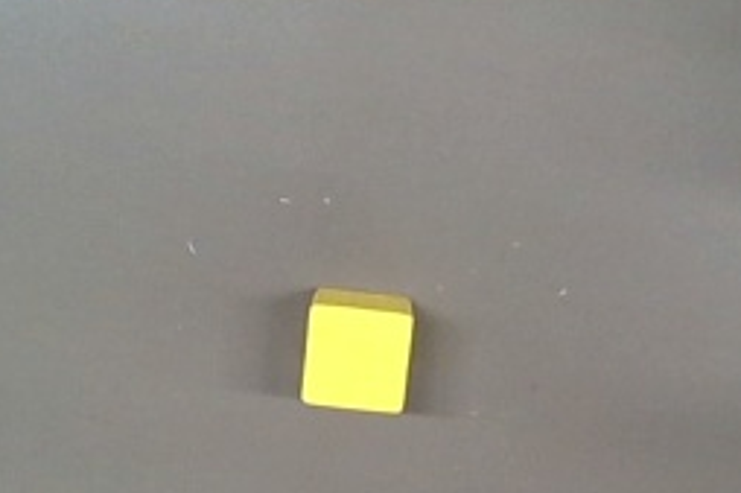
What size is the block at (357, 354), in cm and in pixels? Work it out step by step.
True size ~ 5.8 cm
Opposite edges: (352, 408), (364, 292)
Size in the image = sqrt((364 - 352)**2 + (408 - 292)**2) = 117 px
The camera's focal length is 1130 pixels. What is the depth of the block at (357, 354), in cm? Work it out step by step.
Depth = focal length * true size / size in the image = 1130 * 5.8 / 117 = 56.0 cm
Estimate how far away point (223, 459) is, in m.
0.605
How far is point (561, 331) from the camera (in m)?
0.596
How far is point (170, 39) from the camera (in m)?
0.567
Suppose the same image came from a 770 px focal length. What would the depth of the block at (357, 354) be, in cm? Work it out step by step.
Depth = focal length * true size / size in the image = 770 * 5.8 / 117 = 38.2 cm
